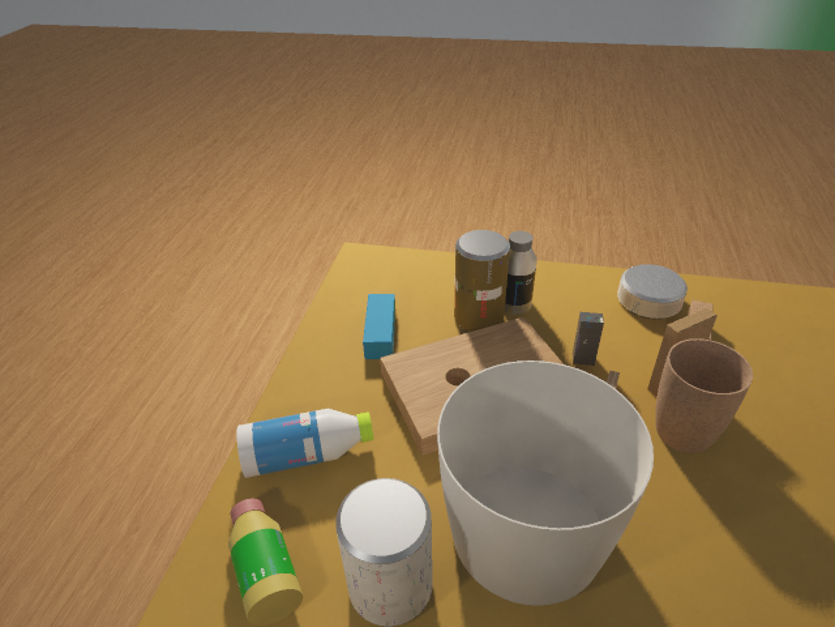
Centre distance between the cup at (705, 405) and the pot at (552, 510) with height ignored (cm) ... 22
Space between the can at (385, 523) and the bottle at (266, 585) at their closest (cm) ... 4
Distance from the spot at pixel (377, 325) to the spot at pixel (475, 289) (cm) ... 13
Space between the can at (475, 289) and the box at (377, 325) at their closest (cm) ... 8
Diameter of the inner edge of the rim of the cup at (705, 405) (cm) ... 7
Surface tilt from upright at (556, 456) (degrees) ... 8
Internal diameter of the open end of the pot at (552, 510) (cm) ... 17
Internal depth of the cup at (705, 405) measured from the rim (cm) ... 9
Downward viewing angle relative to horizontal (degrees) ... 39
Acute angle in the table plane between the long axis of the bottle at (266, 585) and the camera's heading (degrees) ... 25
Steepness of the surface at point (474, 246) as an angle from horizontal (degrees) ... 0
